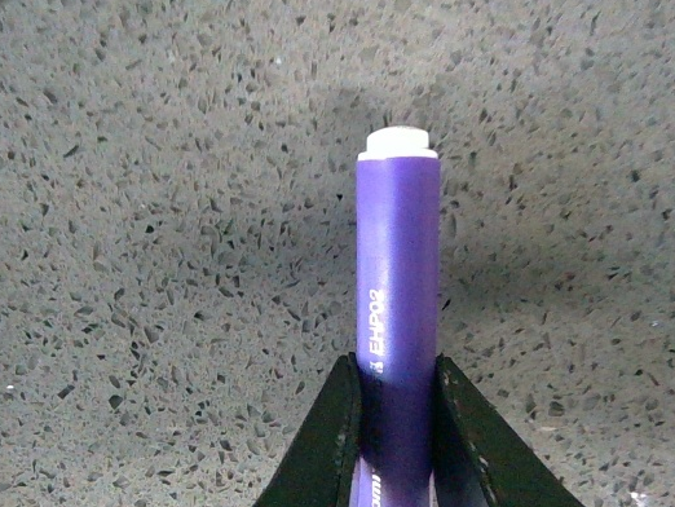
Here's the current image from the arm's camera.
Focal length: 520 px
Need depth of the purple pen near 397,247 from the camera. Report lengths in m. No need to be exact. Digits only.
0.09
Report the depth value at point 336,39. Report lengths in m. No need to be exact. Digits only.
0.11
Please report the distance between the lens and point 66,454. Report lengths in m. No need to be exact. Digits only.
0.11
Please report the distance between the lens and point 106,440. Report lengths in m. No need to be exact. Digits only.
0.11
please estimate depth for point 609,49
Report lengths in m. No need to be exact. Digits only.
0.11
